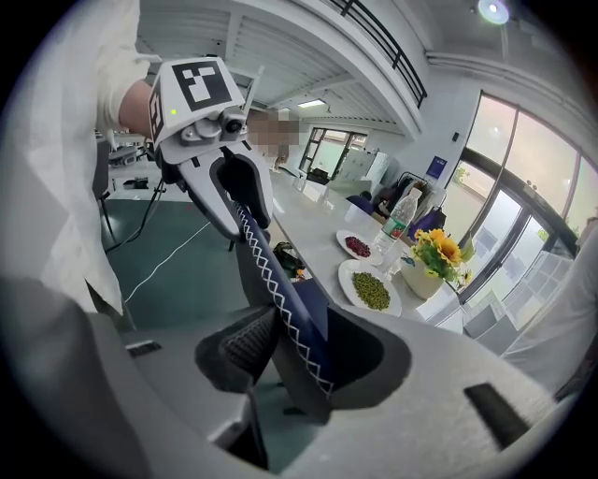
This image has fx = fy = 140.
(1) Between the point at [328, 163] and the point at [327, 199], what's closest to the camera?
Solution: The point at [327, 199].
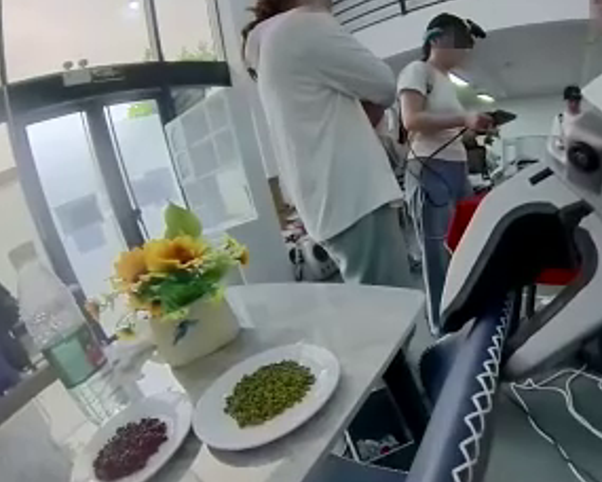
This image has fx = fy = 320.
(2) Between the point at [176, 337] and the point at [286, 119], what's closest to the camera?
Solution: The point at [176, 337].
